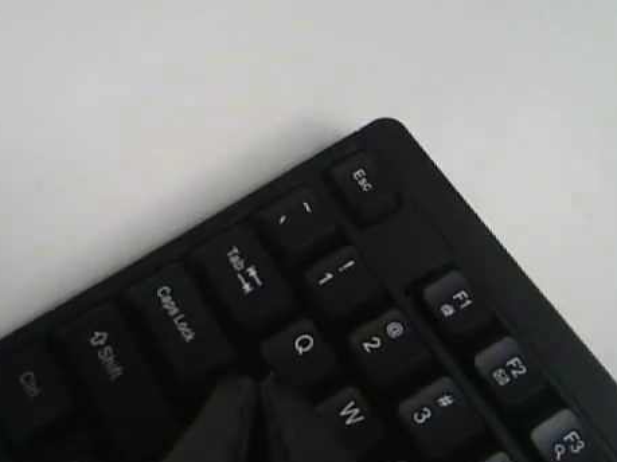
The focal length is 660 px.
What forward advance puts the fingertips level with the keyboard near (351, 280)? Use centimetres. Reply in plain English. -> Projected onto the approach axis, the distance from the fingertips to the keyboard near (351, 280) comes to 5 centimetres.
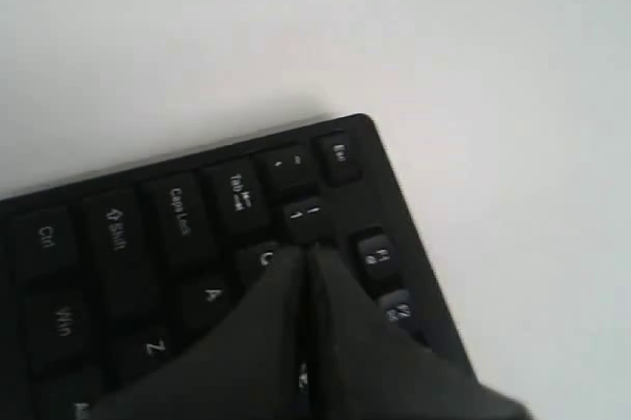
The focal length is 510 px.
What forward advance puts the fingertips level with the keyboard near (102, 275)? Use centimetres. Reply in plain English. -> Projected onto the approach axis, the distance from the fingertips to the keyboard near (102, 275) comes to 3 centimetres.
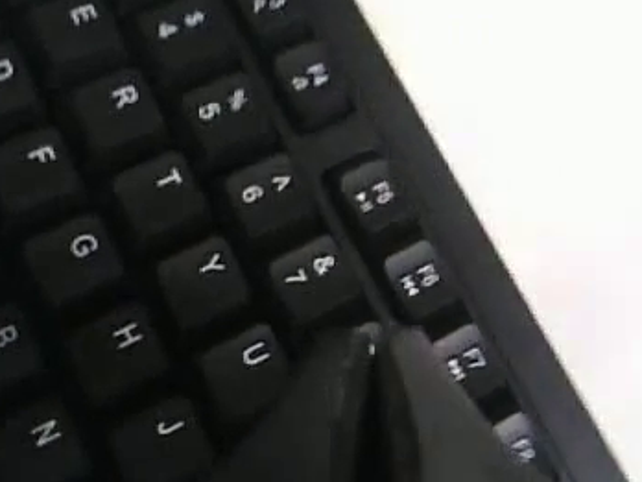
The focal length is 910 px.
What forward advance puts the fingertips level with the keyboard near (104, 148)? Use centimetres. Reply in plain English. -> Projected onto the approach axis, the distance from the fingertips to the keyboard near (104, 148) comes to 6 centimetres.
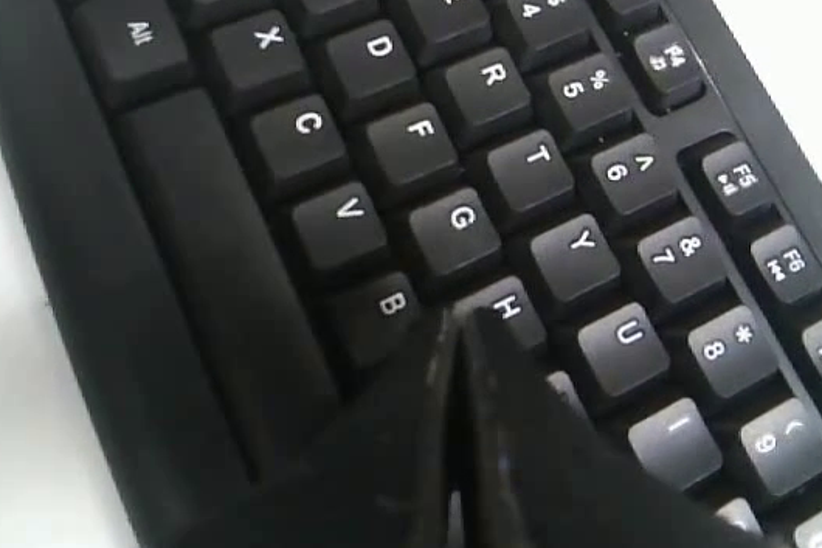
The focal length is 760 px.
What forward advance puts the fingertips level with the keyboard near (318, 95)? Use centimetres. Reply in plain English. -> Projected onto the approach axis, the distance from the fingertips to the keyboard near (318, 95) comes to 4 centimetres.
